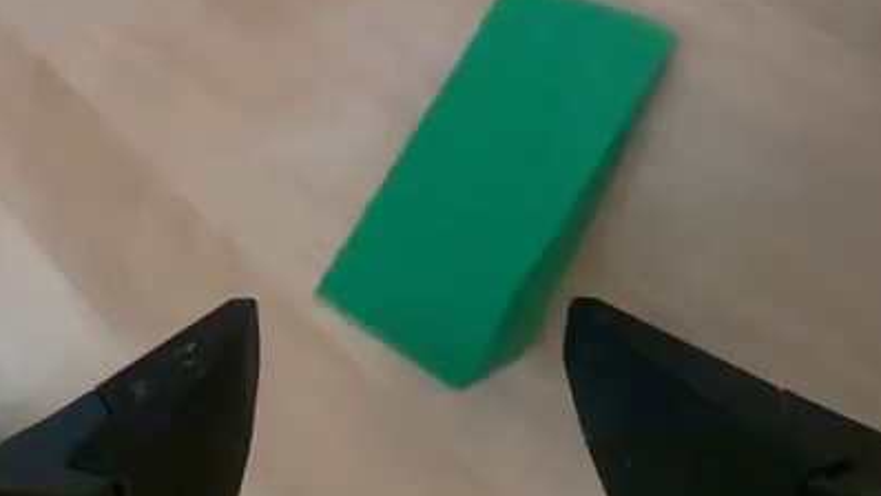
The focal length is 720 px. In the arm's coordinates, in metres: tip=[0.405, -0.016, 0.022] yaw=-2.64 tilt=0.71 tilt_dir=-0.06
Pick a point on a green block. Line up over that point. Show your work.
Green block: pixel (503, 207)
Going straight down, the gripper lands at: (420, 342)
Offset right in the picture ≈ 0.010 m
Offset up in the picture ≈ 0.021 m
Picture right, in the arm's axes = (cos(yaw), sin(yaw)) = (cos(-2.64), sin(-2.64)) = (-0.877, -0.481)
Picture up, in the arm's axes = (-sin(yaw), cos(yaw)) = (0.481, -0.877)
Move = offset right * picture right + offset up * picture up = 0.010 * (-0.877, -0.481) + 0.021 * (0.481, -0.877) = (0.001, -0.023) m
Goal = tip + move = (0.405, -0.016) + (0.001, -0.023) = (0.406, -0.039) m
Distance to move = sqrt(0.001^2 + (-0.023)^2) = 0.023 m
Lined up before the move (within 0.02 m)? 0.023 >= 0.02, so no
